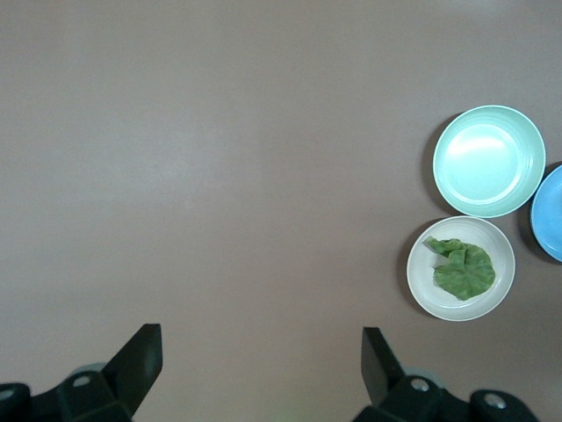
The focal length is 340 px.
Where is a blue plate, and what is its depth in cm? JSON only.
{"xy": [490, 156], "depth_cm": 61.1}
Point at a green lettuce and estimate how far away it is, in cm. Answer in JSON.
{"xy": [467, 276], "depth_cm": 62.2}
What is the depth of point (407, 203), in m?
0.63
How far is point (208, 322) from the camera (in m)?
0.66
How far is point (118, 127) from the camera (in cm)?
62.6
